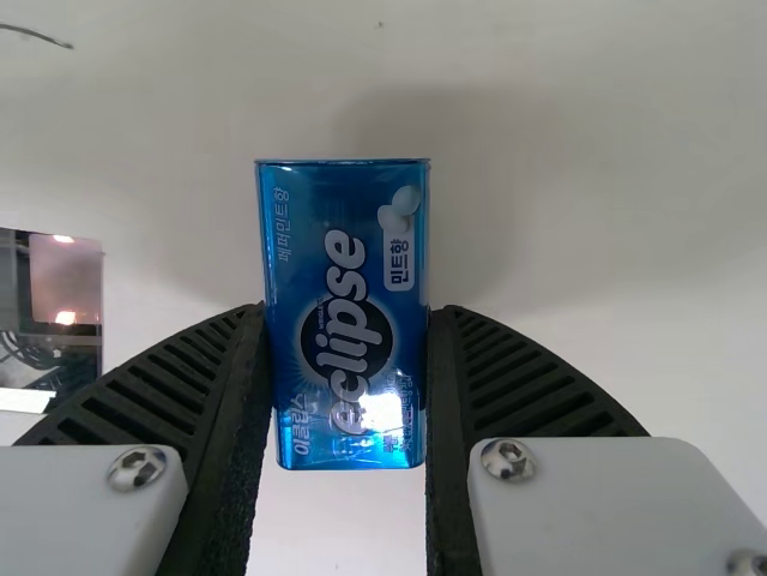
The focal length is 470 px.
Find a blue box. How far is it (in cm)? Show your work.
Location: (344, 222)
Endpoints: (342, 161), (342, 468)
Size in the image = 468 - 161 = 307 px
Physical size ≈ 7.1 cm
Depth = focal length · physical size / size in the image = 470 · 7.1 / 307 = 10.9 cm
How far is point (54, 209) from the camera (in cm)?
13.8
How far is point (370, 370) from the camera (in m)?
0.109
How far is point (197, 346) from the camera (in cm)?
9.9
